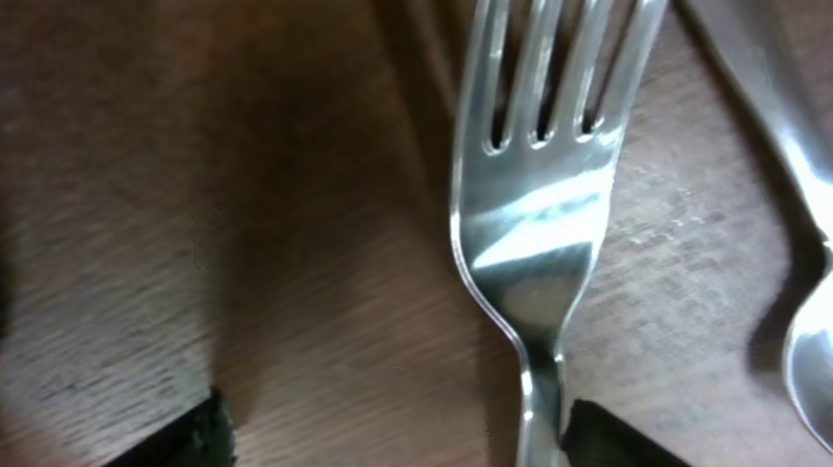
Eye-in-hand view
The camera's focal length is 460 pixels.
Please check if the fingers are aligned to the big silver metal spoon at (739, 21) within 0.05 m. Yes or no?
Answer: no
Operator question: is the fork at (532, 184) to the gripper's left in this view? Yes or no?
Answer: no
